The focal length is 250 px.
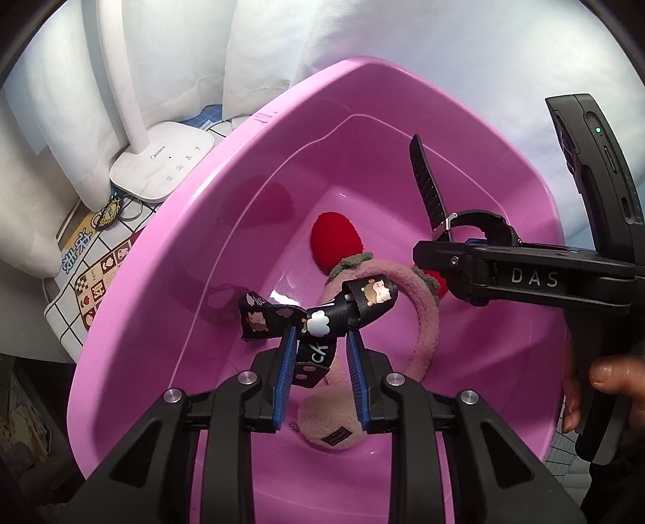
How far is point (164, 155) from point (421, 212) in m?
0.357

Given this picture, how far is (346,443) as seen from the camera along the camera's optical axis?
18.4cm

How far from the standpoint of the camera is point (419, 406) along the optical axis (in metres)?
0.062

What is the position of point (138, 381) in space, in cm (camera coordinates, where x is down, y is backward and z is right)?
(4.6, -7.3, -7.6)

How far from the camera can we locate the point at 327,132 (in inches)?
7.19

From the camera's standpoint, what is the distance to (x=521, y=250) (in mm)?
76

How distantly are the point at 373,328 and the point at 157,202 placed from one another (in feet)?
0.993

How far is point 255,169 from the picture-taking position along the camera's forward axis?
110 millimetres

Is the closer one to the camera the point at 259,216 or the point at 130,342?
the point at 130,342

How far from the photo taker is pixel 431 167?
0.237m

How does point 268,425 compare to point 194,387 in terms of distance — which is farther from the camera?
point 194,387

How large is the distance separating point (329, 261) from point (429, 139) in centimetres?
16.9

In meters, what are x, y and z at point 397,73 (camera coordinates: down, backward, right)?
(-0.178, -0.165, 0.068)

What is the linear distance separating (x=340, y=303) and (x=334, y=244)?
0.147 m

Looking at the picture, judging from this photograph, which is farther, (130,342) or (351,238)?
(351,238)

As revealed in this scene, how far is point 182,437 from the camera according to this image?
0.164ft

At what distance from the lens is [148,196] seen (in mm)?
243
